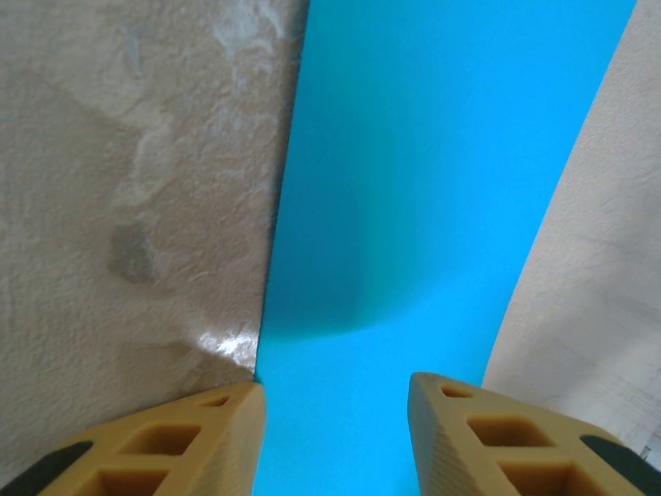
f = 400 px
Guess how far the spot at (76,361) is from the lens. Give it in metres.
The spot at (76,361) sits about 0.066 metres away.
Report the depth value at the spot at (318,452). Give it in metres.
I'd say 0.116 metres.
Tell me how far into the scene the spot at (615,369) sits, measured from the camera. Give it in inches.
That's 10.6 inches.
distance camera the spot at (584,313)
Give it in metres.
0.191 metres.
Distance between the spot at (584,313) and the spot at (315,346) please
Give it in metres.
~0.157 metres
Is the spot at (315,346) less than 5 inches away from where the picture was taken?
yep
